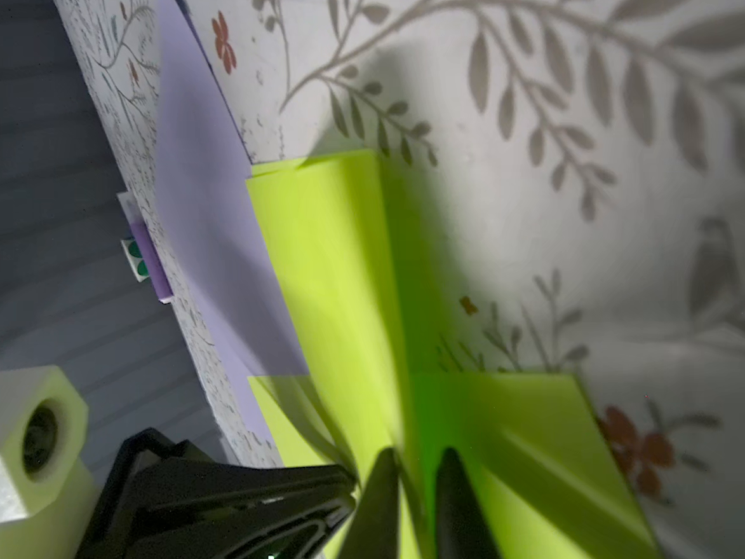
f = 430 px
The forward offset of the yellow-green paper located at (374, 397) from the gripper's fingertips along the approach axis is 15 millimeters.
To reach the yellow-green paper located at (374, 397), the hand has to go left.
